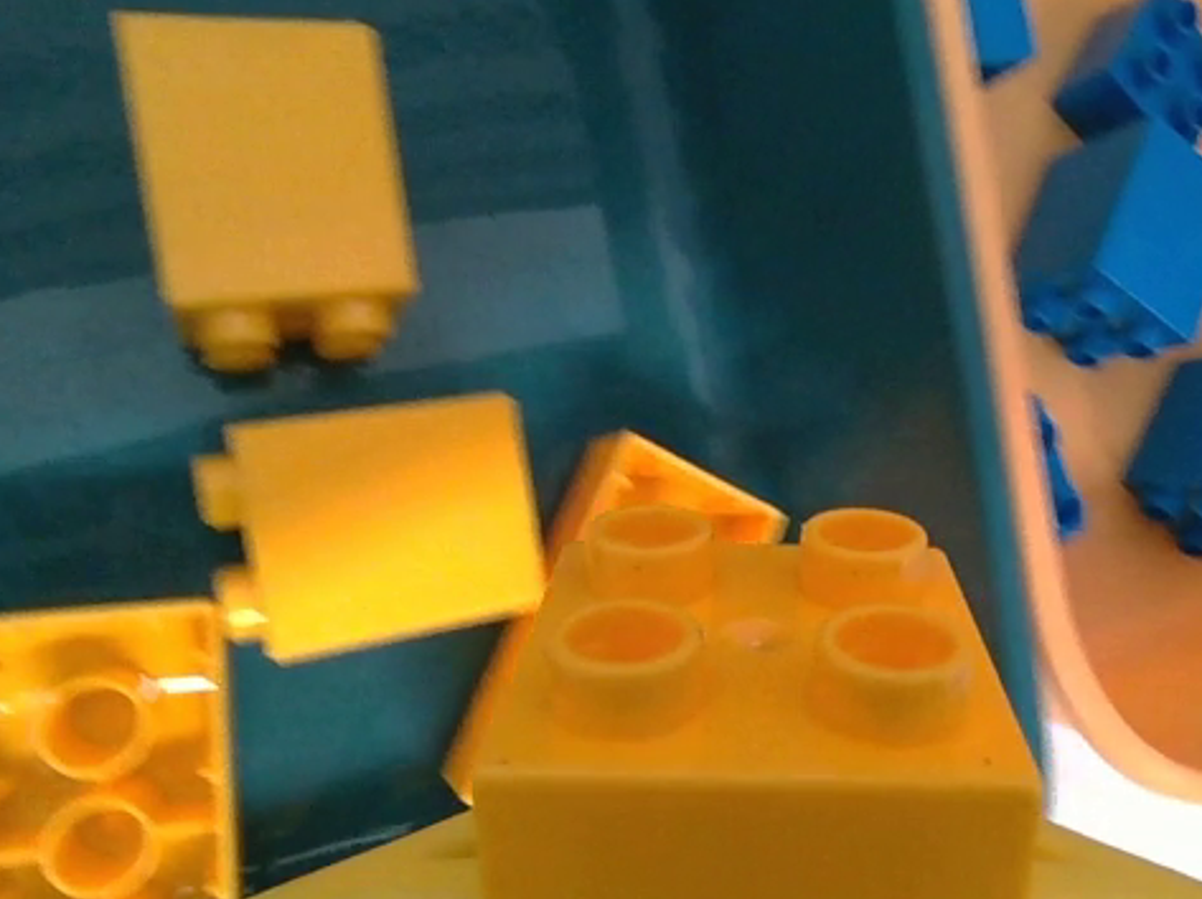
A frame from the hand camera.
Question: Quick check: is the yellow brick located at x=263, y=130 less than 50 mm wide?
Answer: yes

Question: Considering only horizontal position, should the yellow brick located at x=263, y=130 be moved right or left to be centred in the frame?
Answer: right

